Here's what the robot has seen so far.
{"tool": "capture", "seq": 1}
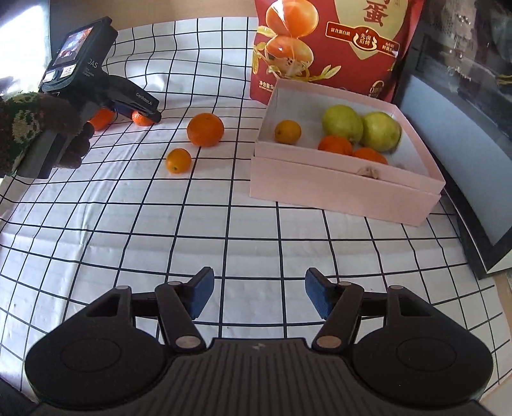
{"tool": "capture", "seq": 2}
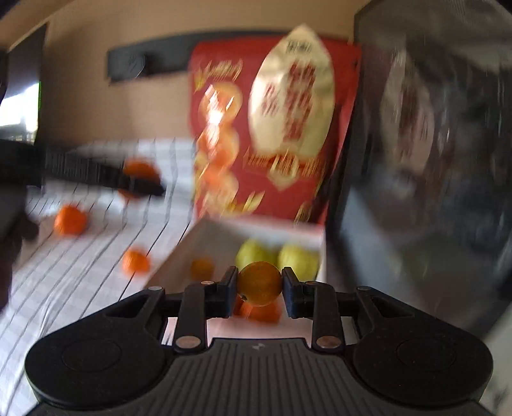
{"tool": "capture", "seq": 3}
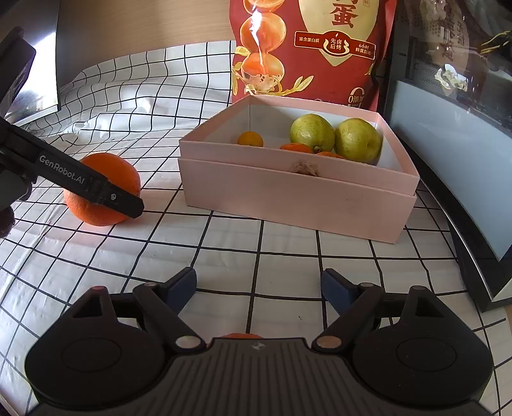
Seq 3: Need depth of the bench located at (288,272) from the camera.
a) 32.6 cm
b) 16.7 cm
b
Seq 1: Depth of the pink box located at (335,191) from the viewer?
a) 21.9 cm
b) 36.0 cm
a
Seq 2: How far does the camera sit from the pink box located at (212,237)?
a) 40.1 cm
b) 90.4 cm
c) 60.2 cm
a
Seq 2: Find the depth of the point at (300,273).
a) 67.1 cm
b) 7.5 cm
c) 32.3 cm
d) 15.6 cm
c
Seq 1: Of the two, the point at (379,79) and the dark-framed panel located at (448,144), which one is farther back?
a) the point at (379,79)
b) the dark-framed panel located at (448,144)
a
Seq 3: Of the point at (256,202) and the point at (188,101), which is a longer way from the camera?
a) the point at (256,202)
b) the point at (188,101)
b
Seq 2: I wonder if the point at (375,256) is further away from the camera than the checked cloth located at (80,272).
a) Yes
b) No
b
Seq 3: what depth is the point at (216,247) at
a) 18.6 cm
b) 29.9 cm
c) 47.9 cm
a
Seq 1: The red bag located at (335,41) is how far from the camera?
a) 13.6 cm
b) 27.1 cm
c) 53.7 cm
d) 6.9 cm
b
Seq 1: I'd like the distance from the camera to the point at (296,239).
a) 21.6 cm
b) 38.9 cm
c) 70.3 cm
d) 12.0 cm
a
